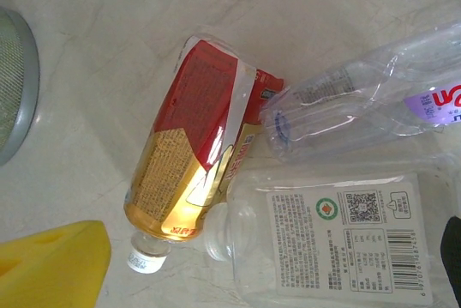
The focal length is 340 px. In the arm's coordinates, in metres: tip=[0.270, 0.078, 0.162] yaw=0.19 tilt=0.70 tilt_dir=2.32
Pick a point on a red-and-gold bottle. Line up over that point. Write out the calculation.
Red-and-gold bottle: pixel (198, 151)
Where the gripper would land: (350, 193)
Error right in the picture ≈ -0.095 m
Error up in the picture ≈ 0.023 m
Picture right, in the arm's axes = (cos(yaw), sin(yaw)) = (cos(0.19), sin(0.19)) = (0.982, 0.189)
Picture up, in the arm's axes = (-sin(yaw), cos(yaw)) = (-0.189, 0.982)
Move = error right × picture right + error up × picture up = -0.095 × (0.982, 0.189) + 0.023 × (-0.189, 0.982) = (-0.098, 0.005) m
Goal = tip + move = (0.270, 0.078) + (-0.098, 0.005) = (0.172, 0.083) m
Distance to move = √((-0.098)² + 0.005²) = 0.098 m
Lined up before moving (within 0.02 m)? 0.098 ≥ 0.02, so no
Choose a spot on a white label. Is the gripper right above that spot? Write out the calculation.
White label: pixel (343, 238)
Where the gripper would land: (350, 193)
Error right in the picture ≈ -0.005 m
Error up in the picture ≈ -0.025 m
Picture right, in the arm's axes = (cos(yaw), sin(yaw)) = (cos(0.19), sin(0.19)) = (0.982, 0.189)
Picture up, in the arm's axes = (-sin(yaw), cos(yaw)) = (-0.189, 0.982)
Move = error right × picture right + error up × picture up = -0.005 × (0.982, 0.189) + (-0.025) × (-0.189, 0.982) = (0.000, -0.025) m
Goal = tip + move = (0.270, 0.078) + (0.000, -0.025) = (0.270, 0.053) m
Distance to move = √(0.000² + (-0.025)²) = 0.025 m
Lined up (within 0.02 m)? 0.025 ≥ 0.02, so no
